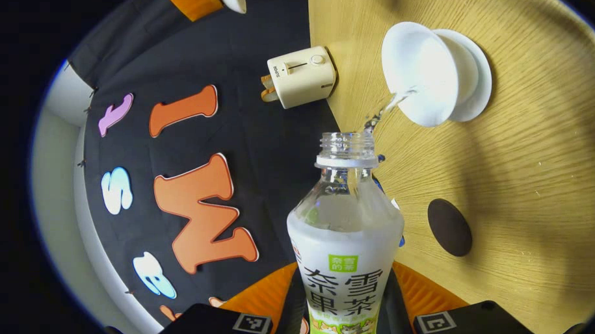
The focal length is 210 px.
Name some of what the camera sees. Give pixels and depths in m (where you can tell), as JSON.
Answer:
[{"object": "dark round coaster", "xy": [450, 227], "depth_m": 0.194}, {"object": "white teacup", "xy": [419, 80]}, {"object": "labelled clear water bottle", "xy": [344, 245]}]

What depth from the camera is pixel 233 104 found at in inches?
25.41

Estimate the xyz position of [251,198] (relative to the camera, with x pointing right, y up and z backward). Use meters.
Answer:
(-0.134, -0.100, -0.586)

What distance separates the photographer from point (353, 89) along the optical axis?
0.388 m

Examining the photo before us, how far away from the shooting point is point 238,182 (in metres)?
0.599

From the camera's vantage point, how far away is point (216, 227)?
568 mm

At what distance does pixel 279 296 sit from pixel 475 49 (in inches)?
7.92

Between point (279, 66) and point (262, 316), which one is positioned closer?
point (262, 316)

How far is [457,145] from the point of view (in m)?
0.146

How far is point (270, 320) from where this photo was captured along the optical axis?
0.203ft

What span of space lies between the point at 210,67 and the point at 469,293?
3.223 feet

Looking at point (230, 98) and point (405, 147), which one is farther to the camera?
point (230, 98)

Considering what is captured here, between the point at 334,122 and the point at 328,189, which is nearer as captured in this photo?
the point at 328,189

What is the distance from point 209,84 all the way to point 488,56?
2.613 feet

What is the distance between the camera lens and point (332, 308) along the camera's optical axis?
87 millimetres

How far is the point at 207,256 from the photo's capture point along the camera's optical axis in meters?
0.549

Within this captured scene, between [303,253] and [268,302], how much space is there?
3.7 centimetres

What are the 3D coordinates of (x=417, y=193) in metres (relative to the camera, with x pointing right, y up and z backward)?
(0.168, -0.043, -0.256)
